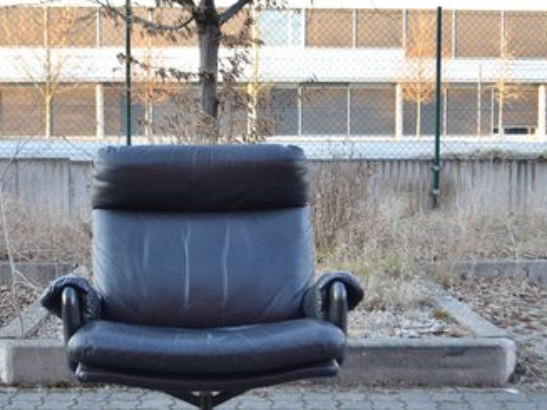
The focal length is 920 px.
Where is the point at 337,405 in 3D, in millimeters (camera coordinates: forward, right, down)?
(4928, 337, 1070)

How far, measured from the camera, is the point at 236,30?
870 cm

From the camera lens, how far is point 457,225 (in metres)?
9.16

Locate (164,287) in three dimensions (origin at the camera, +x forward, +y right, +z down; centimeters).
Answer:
(438, -52, 39)

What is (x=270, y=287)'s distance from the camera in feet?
14.6

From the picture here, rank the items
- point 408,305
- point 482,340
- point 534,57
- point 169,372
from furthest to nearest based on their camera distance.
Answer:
point 534,57 > point 408,305 > point 482,340 > point 169,372

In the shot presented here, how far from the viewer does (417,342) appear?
17.5 ft

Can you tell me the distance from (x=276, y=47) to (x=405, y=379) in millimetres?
11433

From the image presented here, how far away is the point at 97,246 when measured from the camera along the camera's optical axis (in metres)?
4.52

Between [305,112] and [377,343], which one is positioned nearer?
[377,343]

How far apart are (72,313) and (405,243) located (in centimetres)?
463

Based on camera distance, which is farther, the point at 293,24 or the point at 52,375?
the point at 293,24

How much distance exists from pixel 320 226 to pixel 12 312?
2.81 metres

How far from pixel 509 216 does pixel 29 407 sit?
6560 millimetres

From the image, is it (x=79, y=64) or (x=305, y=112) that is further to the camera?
(x=79, y=64)

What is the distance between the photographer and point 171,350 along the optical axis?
359cm

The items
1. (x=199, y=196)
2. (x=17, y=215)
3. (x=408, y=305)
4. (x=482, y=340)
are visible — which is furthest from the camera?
(x=17, y=215)

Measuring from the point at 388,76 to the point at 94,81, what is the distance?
908 cm

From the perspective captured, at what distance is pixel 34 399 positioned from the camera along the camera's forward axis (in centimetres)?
494

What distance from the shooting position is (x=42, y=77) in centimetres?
2941

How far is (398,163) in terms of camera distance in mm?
10653

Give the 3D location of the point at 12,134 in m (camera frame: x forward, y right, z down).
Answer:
(10.95, -3.16, -0.85)

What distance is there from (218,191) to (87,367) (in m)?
1.24
